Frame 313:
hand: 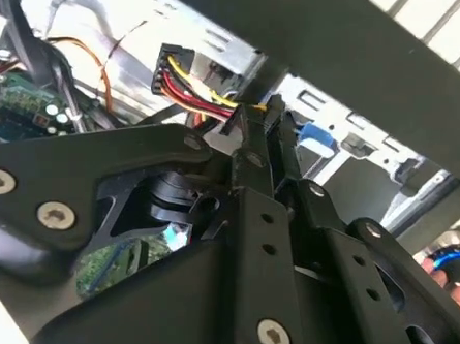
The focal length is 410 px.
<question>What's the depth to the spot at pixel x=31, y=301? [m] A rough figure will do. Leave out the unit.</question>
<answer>0.07</answer>
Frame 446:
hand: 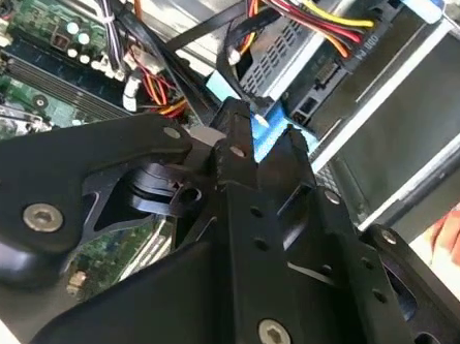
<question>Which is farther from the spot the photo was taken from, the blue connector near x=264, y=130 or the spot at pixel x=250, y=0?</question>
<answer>spot at pixel x=250, y=0</answer>
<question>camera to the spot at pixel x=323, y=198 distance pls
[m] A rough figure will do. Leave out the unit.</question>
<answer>0.12</answer>
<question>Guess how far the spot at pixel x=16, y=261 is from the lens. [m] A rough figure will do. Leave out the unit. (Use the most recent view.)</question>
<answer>0.06</answer>
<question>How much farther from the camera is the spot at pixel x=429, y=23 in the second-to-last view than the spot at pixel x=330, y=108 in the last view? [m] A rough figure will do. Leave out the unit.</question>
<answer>0.13</answer>
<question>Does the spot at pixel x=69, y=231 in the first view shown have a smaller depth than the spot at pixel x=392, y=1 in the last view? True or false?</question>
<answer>true</answer>
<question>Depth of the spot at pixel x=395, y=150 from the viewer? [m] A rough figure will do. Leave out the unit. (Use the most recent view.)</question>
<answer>0.25</answer>
